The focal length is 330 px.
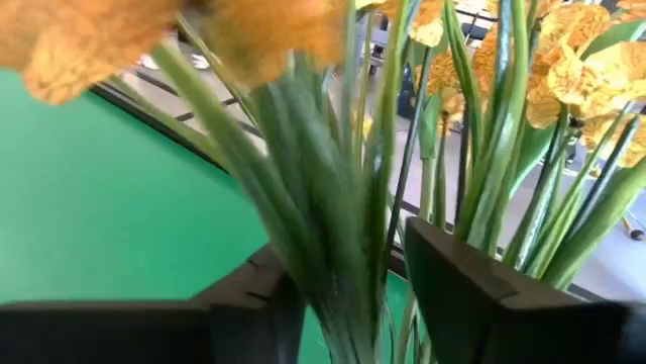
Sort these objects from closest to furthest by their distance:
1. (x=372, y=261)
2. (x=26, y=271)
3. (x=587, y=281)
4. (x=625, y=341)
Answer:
(x=625, y=341) < (x=372, y=261) < (x=26, y=271) < (x=587, y=281)

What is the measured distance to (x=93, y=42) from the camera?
61 mm

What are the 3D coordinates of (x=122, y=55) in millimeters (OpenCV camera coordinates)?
(-38, -24, 62)

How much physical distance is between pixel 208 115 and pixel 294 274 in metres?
0.04

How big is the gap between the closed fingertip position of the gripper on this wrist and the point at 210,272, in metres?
0.22

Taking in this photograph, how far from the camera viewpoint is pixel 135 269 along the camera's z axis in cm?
27.5

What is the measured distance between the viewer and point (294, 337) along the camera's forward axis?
0.08m

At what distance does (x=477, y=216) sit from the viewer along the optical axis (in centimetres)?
9.9

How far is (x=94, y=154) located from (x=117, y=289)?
0.685 ft

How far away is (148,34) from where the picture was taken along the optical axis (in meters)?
0.06

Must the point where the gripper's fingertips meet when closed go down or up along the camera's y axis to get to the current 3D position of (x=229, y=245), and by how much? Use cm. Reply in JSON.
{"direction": "down", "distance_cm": 4.4}

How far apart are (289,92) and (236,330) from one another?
0.154 feet

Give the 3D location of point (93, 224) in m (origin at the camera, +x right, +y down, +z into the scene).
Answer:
(-0.215, 0.043, 0.305)

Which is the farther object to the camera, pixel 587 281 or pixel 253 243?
pixel 587 281

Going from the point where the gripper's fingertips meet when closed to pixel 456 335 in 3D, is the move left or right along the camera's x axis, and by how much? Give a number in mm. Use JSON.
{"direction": "right", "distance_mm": 19}

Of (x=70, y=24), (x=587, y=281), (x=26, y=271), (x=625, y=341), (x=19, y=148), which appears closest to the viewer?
(x=625, y=341)

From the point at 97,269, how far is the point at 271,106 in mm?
282

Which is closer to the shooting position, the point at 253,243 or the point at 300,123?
the point at 300,123

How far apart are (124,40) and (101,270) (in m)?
0.27

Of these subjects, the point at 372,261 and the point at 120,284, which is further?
the point at 120,284

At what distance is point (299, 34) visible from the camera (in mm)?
66

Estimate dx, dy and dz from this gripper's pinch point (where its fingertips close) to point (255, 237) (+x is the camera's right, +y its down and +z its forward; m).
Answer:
(-0.076, 0.039, 0.217)

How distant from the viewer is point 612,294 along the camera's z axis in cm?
148.2

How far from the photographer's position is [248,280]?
0.212ft

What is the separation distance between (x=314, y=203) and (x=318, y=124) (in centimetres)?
1.8

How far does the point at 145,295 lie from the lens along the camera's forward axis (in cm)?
25.8

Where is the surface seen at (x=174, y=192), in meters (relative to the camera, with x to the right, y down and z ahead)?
(-0.162, 0.014, 0.358)
